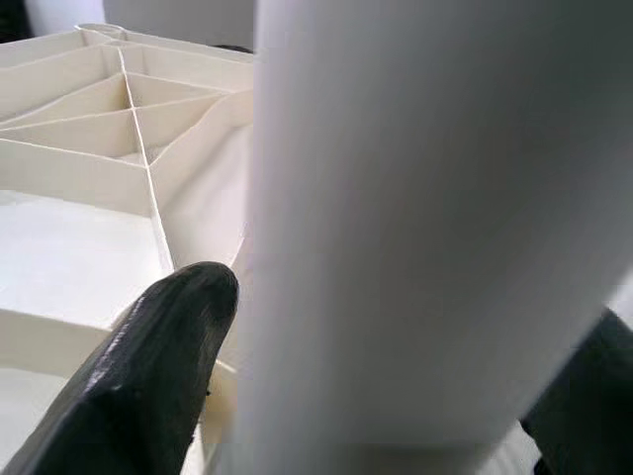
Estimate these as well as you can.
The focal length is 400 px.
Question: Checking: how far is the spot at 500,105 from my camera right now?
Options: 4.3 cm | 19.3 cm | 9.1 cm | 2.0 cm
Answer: 4.3 cm

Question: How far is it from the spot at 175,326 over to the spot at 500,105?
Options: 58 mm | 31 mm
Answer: 58 mm

